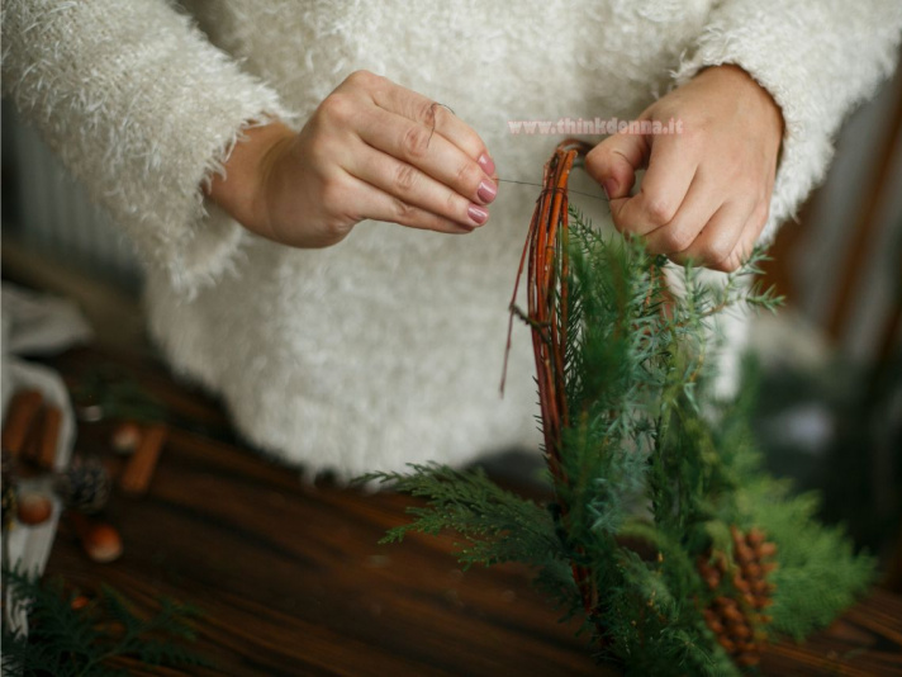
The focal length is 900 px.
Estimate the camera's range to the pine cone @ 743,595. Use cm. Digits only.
48.3
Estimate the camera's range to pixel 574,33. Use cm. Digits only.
48.3
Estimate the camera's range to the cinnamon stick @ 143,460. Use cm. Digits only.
58.4
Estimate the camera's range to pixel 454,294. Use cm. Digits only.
55.8
